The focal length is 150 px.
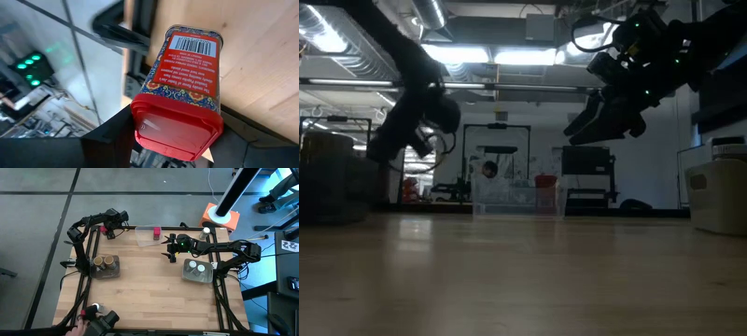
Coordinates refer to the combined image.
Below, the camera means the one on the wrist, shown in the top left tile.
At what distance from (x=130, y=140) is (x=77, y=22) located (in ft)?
5.654

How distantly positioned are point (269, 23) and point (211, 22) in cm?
4.5

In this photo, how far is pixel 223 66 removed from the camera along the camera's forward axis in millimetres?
165

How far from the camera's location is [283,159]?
0.146 feet

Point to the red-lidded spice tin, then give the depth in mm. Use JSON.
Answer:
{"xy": [183, 93], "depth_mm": 73}

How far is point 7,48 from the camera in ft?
8.234

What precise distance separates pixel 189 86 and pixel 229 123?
0.086 ft

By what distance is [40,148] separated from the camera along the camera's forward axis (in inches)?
1.39

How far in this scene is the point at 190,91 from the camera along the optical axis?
0.074 meters

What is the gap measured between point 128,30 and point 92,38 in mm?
1558

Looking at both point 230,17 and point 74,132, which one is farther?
point 74,132

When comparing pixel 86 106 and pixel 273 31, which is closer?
pixel 273 31

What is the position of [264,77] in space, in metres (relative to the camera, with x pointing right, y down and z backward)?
(0.115, -0.009, -0.152)

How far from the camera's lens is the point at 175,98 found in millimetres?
71

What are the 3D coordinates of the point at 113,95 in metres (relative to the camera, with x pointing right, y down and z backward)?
(-0.551, 0.145, -2.248)

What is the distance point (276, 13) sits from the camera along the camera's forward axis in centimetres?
11.3

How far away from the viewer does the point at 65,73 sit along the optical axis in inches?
100.39

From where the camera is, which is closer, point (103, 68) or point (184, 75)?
point (184, 75)
